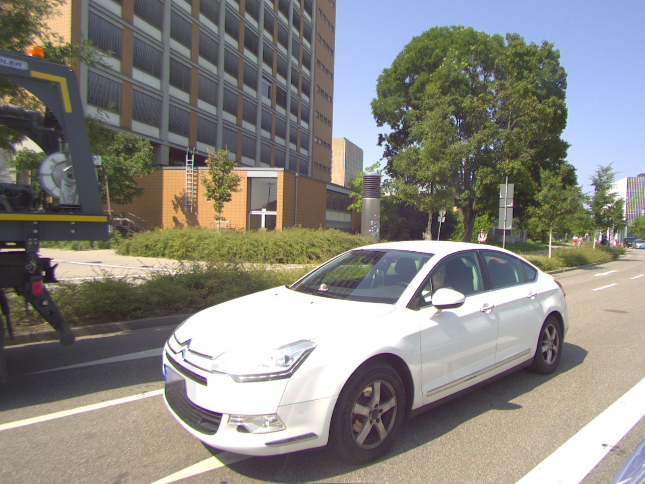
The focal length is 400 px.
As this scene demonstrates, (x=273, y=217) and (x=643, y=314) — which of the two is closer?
(x=643, y=314)

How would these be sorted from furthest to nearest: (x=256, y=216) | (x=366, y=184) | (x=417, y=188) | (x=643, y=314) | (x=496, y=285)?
(x=256, y=216) > (x=366, y=184) > (x=417, y=188) > (x=643, y=314) > (x=496, y=285)

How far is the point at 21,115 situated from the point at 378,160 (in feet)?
67.1

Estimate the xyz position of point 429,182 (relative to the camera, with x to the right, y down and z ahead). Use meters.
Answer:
(3.45, -1.84, 12.68)

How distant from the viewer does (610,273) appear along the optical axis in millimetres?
17213

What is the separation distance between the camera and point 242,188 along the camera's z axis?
84.6 ft

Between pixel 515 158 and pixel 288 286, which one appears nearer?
pixel 288 286

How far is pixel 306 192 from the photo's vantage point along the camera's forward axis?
27748 mm

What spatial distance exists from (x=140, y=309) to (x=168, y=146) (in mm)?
27817

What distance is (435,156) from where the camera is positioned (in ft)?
41.8

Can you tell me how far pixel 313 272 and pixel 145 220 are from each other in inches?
1040

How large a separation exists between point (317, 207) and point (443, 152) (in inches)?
684

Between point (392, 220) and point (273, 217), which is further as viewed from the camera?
point (392, 220)

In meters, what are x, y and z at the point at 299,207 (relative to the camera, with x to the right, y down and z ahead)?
(-1.55, -2.24, 26.87)

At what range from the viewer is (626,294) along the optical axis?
425 inches

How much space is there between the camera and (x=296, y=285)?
421 centimetres

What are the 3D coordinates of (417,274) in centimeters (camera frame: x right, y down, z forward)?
(79, 26, 328)

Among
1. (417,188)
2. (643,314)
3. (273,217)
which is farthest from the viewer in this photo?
(273,217)

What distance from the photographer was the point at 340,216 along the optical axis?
3383cm

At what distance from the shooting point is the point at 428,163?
40.5 ft

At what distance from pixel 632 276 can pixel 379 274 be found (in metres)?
16.3

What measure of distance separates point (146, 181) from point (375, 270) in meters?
26.7

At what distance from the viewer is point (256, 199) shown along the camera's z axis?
27.1 m
